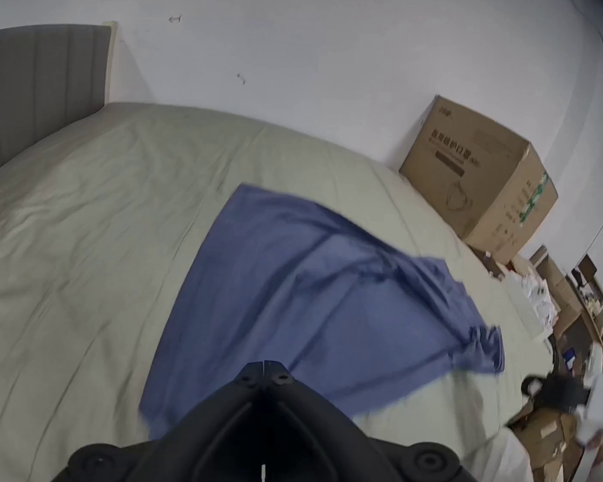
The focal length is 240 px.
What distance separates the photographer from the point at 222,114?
2.914 ft

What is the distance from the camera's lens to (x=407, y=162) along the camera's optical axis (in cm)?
123.9

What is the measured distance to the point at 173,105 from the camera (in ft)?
2.763

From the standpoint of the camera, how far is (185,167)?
1.471 feet

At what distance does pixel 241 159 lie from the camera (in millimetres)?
567

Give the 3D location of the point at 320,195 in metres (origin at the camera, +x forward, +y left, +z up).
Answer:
(0.565, -0.046, 0.107)

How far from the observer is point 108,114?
1.967ft

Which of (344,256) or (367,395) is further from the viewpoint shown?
(344,256)

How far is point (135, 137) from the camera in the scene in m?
0.498

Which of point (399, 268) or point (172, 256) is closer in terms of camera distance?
point (172, 256)

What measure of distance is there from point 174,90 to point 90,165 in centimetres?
68.7

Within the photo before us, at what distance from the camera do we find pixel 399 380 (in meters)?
0.263

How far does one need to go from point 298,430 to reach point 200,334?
0.178m

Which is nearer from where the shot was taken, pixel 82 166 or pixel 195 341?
pixel 195 341

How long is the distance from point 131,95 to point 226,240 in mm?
993

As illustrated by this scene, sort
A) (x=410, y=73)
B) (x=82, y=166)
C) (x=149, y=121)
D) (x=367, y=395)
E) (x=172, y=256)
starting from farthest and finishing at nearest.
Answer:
(x=410, y=73)
(x=149, y=121)
(x=82, y=166)
(x=172, y=256)
(x=367, y=395)

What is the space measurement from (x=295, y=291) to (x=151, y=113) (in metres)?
0.831

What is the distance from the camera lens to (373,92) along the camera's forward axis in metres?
0.998

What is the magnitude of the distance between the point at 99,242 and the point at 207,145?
1.391ft

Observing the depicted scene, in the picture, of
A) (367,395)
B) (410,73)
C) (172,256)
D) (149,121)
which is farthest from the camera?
(410,73)

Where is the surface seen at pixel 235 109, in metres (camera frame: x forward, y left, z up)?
(0.939, 0.265, 0.582)

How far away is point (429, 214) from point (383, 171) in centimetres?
31.0

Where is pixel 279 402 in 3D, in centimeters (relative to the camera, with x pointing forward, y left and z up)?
(7.4, 0.6, -5.7)
